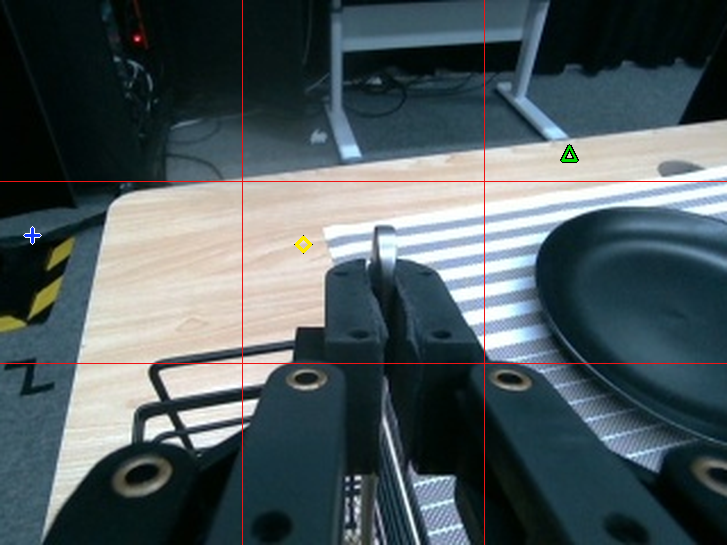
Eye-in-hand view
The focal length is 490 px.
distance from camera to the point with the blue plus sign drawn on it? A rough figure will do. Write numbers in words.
One hundred thirty centimetres
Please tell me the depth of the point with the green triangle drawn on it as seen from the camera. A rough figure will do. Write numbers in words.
Fifty-two centimetres
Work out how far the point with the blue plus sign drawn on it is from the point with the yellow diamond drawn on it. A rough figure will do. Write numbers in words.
One hundred twenty-five centimetres
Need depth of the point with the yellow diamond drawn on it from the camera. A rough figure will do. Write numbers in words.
Forty-one centimetres
